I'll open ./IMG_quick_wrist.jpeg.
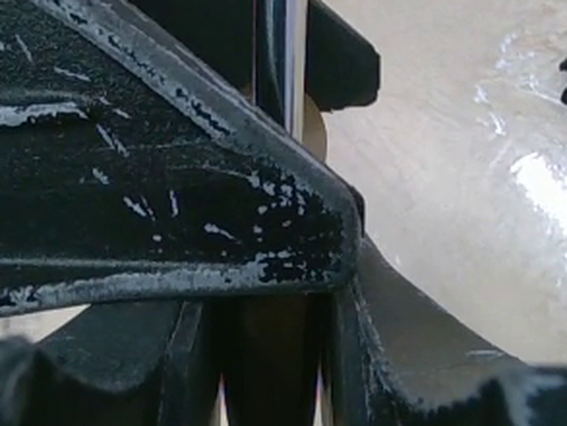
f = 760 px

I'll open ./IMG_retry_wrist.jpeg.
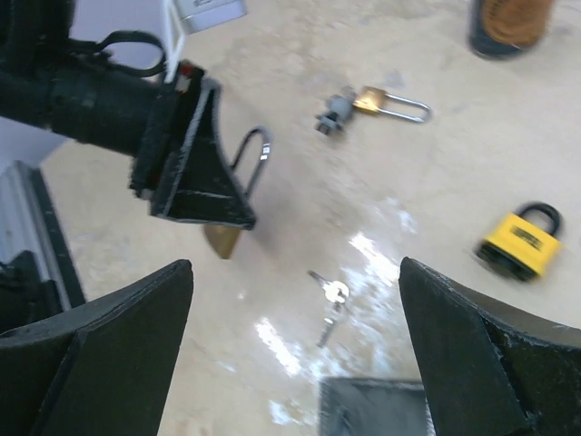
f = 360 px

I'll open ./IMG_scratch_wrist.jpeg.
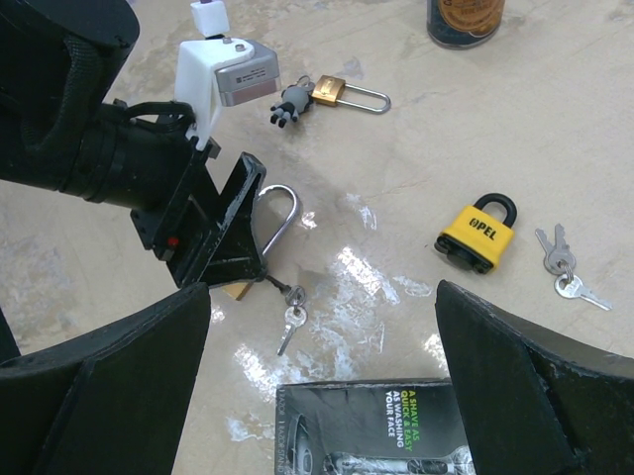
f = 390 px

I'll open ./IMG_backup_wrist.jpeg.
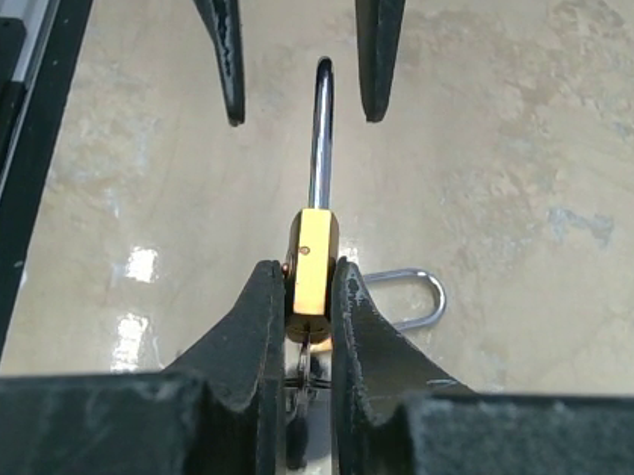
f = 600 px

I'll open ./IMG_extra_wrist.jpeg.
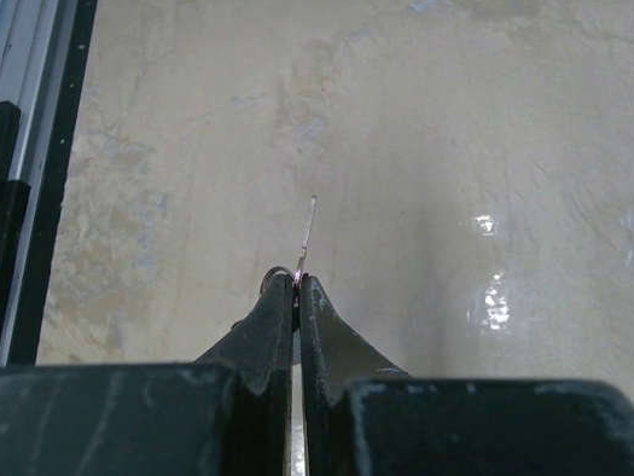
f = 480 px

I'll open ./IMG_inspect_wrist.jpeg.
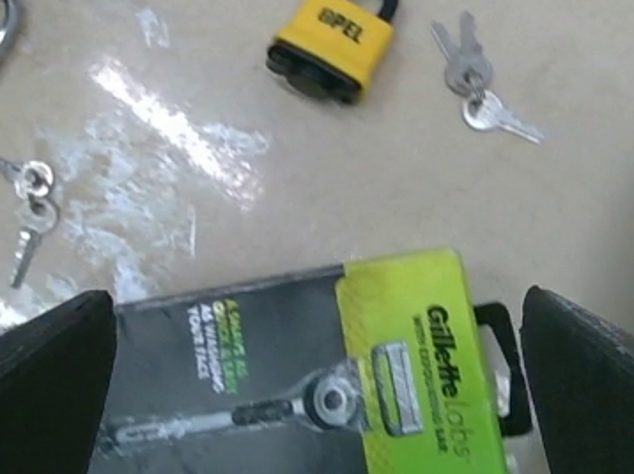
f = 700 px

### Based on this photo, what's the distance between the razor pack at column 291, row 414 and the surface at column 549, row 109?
187 mm

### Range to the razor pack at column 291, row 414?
260 mm

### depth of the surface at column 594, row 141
323 mm

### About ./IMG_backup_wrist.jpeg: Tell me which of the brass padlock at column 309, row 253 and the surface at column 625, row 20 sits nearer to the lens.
The brass padlock at column 309, row 253

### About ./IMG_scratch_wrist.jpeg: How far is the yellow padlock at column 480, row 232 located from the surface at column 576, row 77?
190 mm

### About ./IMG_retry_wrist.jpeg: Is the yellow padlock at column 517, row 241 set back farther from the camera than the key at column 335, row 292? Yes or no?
No

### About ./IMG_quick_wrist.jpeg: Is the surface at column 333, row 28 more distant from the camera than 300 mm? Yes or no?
No

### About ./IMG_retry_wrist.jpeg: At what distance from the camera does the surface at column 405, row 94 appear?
396 mm

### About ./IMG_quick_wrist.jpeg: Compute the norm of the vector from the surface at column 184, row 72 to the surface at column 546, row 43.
295 mm

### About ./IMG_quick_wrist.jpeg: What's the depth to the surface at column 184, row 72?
82 mm

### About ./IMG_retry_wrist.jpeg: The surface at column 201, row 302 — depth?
386 mm

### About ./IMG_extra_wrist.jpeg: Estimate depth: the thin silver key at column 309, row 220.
261 mm

